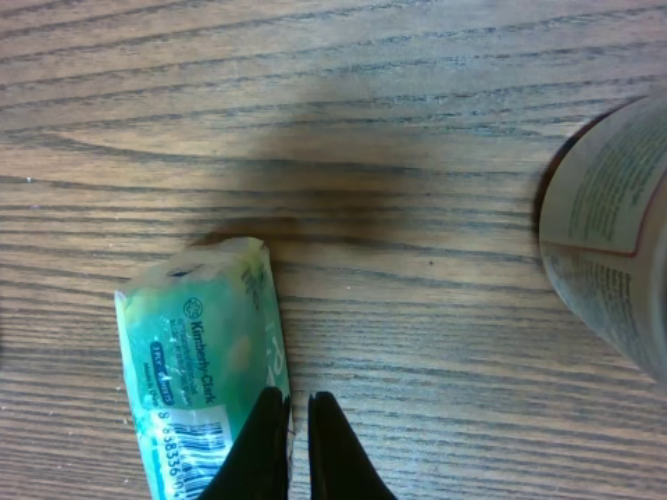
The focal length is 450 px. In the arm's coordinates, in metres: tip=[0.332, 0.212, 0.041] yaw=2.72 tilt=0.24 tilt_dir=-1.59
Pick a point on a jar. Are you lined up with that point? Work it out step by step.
Jar: pixel (663, 238)
Where the gripper would land: (326, 326)
Gap right in the picture ≈ 0.056 m
Gap up in the picture ≈ 0.041 m
Picture right, in the arm's axes = (cos(yaw), sin(yaw)) = (cos(2.72), sin(2.72)) = (-0.912, 0.409)
Picture up, in the arm's axes = (-sin(yaw), cos(yaw)) = (-0.409, -0.912)
Move = gap right * picture right + gap up * picture up = 0.056 * (-0.912, 0.409) + 0.041 * (-0.409, -0.912) = (-0.068, -0.014) m
New position = tip + move = (0.332, 0.212) + (-0.068, -0.014) = (0.264, 0.198) m
Length of the move = sqrt((-0.068)^2 + (-0.014)^2) = 0.069 m
Lined up (within 0.02 m)? 0.069 >= 0.02, so no
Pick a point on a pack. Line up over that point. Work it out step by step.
Pack: pixel (198, 363)
Where the gripper would land: (326, 326)
Gap right in the picture ≈ -0.023 m
Gap up in the picture ≈ 0.012 m (as if seen from straight overhead; perspective puts the point's pixel below the landing spot)
Picture right, in the arm's axes = (cos(yaw), sin(yaw)) = (cos(2.72), sin(2.72)) = (-0.912, 0.409)
Picture up, in the arm's axes = (-sin(yaw), cos(yaw)) = (-0.409, -0.912)
Move = gap right * picture right + gap up * picture up = -0.023 * (-0.912, 0.409) + 0.012 * (-0.409, -0.912) = (0.016, -0.020) m
New position = tip + move = (0.332, 0.212) + (0.016, -0.020) = (0.348, 0.192) m
Length of the move = sqrt(0.016^2 + (-0.020)^2) = 0.026 m
Lined up before the move (within 0.02 m)? 0.026 >= 0.02, so no
